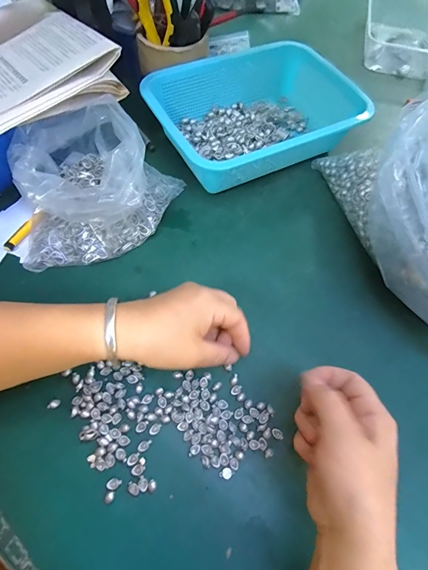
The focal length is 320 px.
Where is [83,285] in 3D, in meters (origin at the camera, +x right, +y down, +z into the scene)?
(-0.143, 0.001, 0.356)

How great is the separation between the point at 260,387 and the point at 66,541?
19.5 cm

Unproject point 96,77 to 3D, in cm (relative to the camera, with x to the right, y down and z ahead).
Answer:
(-12.4, -21.9, 34.3)

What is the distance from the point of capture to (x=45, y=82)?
1.062 feet

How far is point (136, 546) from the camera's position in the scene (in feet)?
0.811

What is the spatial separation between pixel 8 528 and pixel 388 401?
0.350 meters

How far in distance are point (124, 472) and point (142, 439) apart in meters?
0.027

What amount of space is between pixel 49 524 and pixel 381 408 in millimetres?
265

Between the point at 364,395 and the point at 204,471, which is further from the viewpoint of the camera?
the point at 204,471

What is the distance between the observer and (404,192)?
310mm

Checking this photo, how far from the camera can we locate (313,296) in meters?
0.366

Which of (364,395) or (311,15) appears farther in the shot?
(311,15)

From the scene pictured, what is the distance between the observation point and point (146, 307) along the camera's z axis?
25.5 cm

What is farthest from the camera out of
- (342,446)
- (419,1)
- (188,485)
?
(419,1)

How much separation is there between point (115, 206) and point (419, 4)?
699 mm

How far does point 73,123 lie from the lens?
370mm

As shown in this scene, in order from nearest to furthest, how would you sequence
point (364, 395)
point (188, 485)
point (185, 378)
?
point (364, 395) → point (188, 485) → point (185, 378)

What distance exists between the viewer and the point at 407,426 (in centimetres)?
31.5

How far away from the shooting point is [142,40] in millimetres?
425

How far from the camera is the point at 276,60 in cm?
47.6

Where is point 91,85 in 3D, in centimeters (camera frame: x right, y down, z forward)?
(-13.0, -21.2, 34.4)

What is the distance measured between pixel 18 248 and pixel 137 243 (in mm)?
132

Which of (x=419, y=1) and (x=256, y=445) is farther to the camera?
(x=419, y=1)
